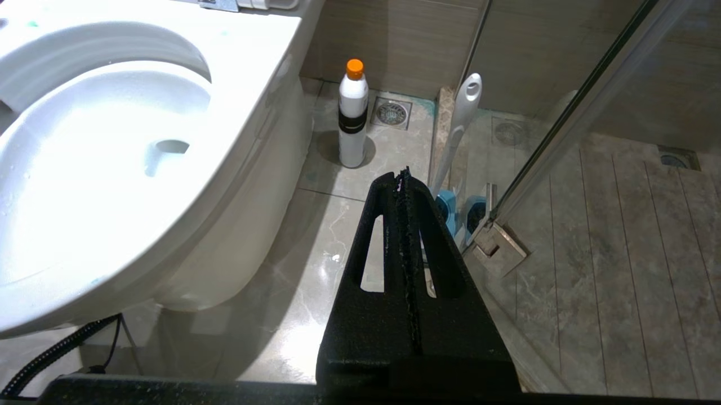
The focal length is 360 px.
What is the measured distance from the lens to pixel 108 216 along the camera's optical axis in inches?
20.65

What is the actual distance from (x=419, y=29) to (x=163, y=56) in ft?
1.753

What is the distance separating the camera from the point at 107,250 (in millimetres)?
332

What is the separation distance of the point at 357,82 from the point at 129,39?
1.193ft

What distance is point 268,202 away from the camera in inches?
28.36

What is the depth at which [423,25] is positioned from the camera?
798 millimetres

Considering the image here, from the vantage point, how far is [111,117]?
1.829 feet

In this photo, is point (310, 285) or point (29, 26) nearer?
point (29, 26)

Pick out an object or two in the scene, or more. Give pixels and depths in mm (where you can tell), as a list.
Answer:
- glass shower door (568, 107)
- metal hinge (499, 244): 451 mm
- cleaner (353, 121): 740 mm
- brush (459, 126)
- floor drain (392, 112): 948 mm

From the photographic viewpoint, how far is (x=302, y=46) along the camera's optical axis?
0.518 metres

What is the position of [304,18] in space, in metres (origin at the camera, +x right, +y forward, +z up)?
(-0.079, 0.514, 0.264)

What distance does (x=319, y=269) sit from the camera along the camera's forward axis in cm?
75.0

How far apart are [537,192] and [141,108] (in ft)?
1.936

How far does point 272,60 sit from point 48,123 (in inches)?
12.94

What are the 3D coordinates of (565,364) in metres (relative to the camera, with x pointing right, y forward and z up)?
(0.369, 0.637, -0.289)

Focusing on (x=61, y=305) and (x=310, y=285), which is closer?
(x=61, y=305)

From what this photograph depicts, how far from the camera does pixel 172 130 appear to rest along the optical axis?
2.022 ft

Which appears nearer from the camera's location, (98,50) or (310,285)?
(98,50)
